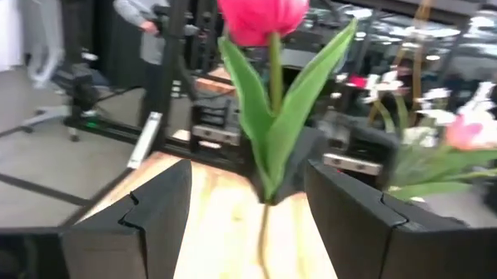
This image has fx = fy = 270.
To be in line with the pink tulip located at (x=262, y=3), the fingertips should slide 0.3 centimetres right.
For the fingers to line up with the broad leaf located at (x=409, y=191), the hand should shift 24.1 centimetres right.
From the lens, the pink tulip located at (x=262, y=3) is about 11.0 centimetres away.
The broad leaf located at (x=409, y=191) lies ahead of the gripper tips, along the gripper axis, by 22.6 centimetres.
